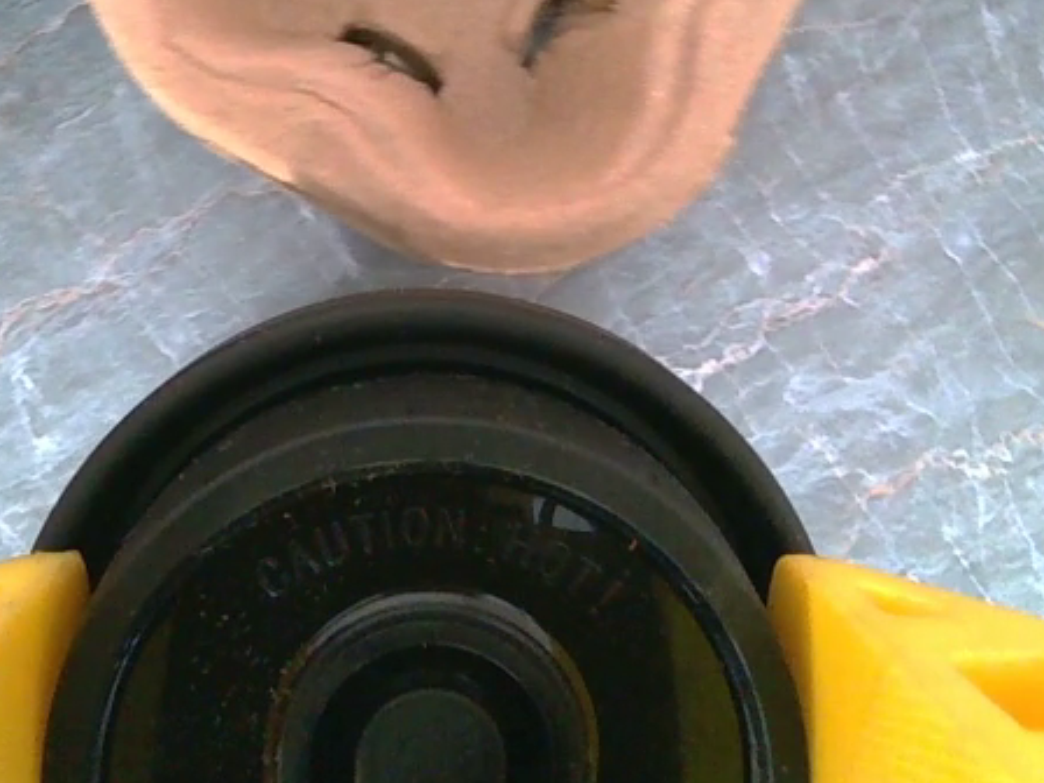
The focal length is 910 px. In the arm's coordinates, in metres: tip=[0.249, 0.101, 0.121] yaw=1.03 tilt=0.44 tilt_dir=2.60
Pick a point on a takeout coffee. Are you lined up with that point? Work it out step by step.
Takeout coffee: at (422, 595)
Where the gripper would land: (434, 600)
Error right in the picture ≈ 0.000 m
Error up in the picture ≈ 0.006 m
Picture right, in the arm's axes = (cos(yaw), sin(yaw)) = (cos(1.03), sin(1.03)) = (0.515, 0.857)
Picture up, in the arm's axes = (-sin(yaw), cos(yaw)) = (-0.857, 0.515)
Move = error right × picture right + error up × picture up = 0.000 × (0.515, 0.857) + 0.006 × (-0.857, 0.515) = (-0.005, 0.003) m
Goal = tip + move = (0.249, 0.101) + (-0.005, 0.003) = (0.244, 0.104) m
Distance to move = √((-0.005)² + 0.003²) = 0.006 m
Lined up (within 0.02 m)? 0.006 < 0.02, so yes
